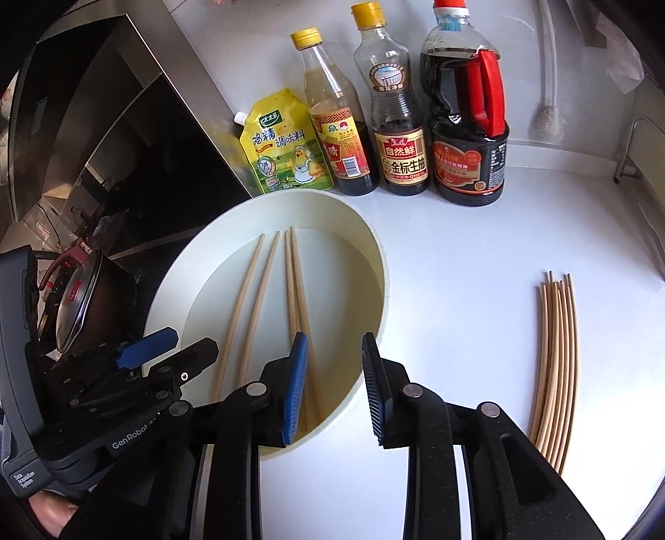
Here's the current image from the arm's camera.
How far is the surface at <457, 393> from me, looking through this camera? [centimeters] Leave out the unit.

19.0

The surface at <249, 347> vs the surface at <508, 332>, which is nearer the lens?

surface at <508, 332>

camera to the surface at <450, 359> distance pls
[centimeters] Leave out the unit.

20.8

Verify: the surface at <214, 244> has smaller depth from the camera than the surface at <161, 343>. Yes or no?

No.

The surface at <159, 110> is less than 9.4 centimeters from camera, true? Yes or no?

No.

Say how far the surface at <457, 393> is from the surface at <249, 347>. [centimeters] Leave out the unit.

20.7

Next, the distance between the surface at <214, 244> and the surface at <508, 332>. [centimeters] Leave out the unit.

36.6

